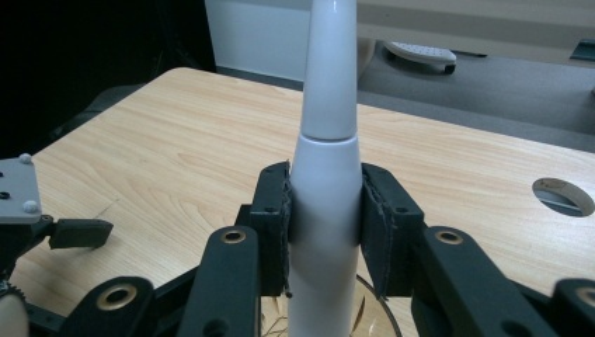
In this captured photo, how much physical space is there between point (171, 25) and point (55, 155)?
105.4cm

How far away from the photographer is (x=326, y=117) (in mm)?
83

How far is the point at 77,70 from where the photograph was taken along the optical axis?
1.26m

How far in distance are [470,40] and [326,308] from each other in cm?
131.1

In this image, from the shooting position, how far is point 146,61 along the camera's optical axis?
138.3cm

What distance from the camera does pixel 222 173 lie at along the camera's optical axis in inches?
12.83

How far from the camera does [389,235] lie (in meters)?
0.08

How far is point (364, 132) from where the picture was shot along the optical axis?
0.37 m

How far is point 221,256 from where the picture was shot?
0.06 metres

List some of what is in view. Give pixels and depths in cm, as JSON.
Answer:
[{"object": "white tapered stick", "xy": [327, 84], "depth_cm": 8.1}]

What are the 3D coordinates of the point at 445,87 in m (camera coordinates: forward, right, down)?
(1.551, 0.765, -0.418)

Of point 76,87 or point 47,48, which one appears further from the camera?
point 76,87

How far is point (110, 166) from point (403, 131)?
0.34m

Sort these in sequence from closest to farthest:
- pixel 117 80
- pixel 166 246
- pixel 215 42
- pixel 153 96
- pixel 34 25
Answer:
pixel 166 246 → pixel 153 96 → pixel 34 25 → pixel 117 80 → pixel 215 42

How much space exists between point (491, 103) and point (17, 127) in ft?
6.65

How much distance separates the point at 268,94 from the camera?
1.439 feet

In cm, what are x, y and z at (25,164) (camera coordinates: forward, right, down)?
(17.2, -15.4, -0.3)

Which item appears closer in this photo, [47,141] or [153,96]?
[153,96]
